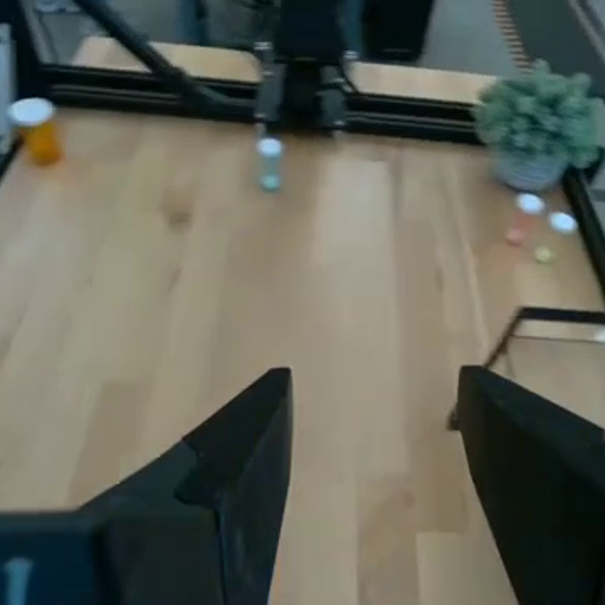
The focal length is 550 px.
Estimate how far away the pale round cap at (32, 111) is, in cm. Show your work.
Physical size: about 4.7 cm
Endpoints: (9, 111), (52, 111)
Size in pixels = 52 - 9 = 43 px
Distance from the camera = focal length * physical size / size in pixels = 550 * 4.7 / 43 = 60.1 cm
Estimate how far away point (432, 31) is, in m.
2.751
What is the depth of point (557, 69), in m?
2.656
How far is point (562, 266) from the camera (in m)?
0.645
